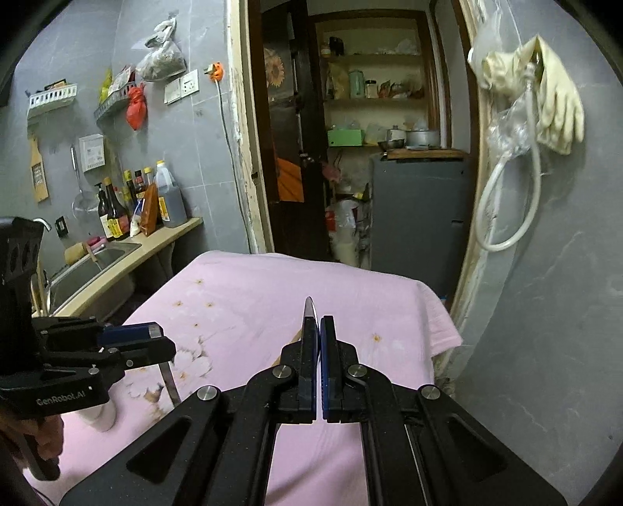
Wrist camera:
Point to a pink floral cloth.
249,296
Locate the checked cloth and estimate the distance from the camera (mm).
I don't see a checked cloth.
Using depth, how far is pixel 285,67 from pixel 454,141? Tell me briefly.
Straight line: 1156 millimetres.
